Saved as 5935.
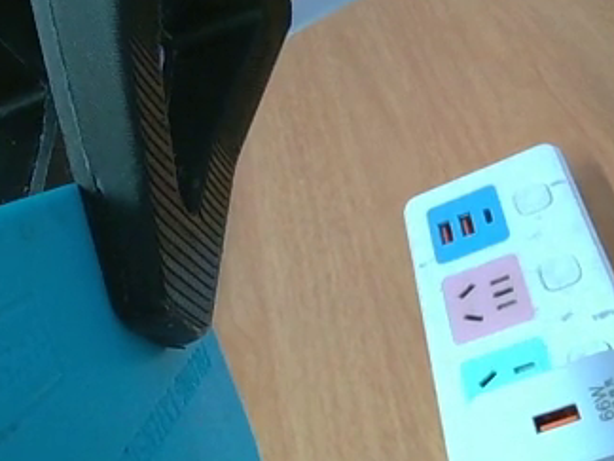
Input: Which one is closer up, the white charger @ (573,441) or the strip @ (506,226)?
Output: white charger
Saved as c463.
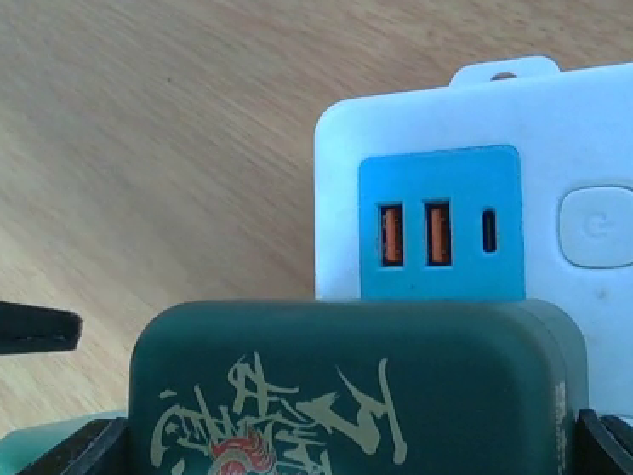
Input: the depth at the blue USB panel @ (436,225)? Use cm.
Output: 13.5
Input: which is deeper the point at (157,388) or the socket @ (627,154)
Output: socket @ (627,154)
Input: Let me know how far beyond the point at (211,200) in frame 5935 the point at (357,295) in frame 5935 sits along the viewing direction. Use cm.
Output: 27.9
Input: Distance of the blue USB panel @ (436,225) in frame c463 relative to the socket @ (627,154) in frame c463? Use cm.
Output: 3.8
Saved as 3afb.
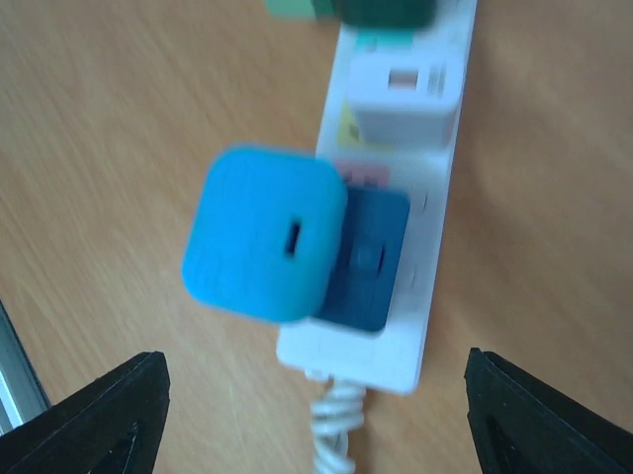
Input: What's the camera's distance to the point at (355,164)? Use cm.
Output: 22.2
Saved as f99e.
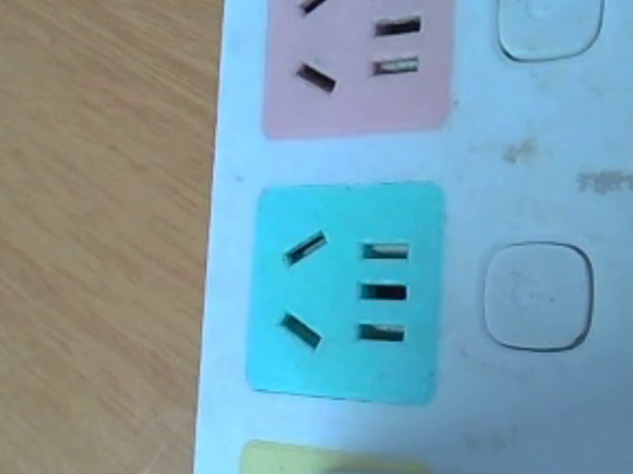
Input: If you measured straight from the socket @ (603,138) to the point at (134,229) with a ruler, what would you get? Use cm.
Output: 11.4
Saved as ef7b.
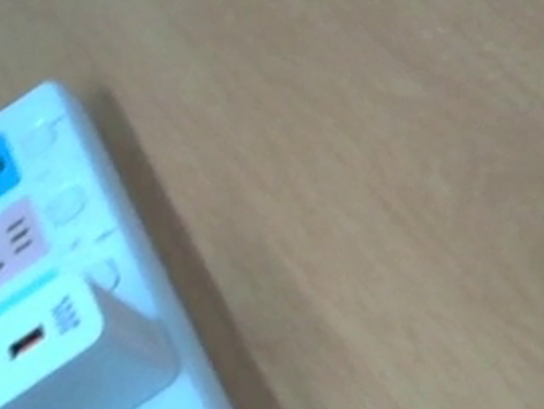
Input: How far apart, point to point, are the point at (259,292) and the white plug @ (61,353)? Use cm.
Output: 10.0
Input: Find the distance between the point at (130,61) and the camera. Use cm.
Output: 40.8
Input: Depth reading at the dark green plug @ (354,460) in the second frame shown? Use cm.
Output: 7.6
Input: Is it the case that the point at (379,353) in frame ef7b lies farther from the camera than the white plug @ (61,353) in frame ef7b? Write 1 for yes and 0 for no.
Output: 1
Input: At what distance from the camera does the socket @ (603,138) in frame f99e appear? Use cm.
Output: 12.1
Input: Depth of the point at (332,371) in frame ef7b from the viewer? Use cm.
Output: 29.5
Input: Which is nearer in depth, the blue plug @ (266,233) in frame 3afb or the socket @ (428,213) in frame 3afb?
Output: blue plug
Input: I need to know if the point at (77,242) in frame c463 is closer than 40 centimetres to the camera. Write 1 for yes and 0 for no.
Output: 1
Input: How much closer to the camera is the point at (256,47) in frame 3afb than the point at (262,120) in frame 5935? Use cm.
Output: 24.2
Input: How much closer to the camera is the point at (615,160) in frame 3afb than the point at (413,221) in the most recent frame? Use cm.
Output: 9.0
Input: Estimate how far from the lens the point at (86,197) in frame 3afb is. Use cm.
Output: 29.3
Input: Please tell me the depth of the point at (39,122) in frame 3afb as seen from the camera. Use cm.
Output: 31.4
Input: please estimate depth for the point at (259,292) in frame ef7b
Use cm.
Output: 32.2
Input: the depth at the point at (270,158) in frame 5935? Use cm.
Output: 49.1
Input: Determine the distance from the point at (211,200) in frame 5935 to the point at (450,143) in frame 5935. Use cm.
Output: 32.9
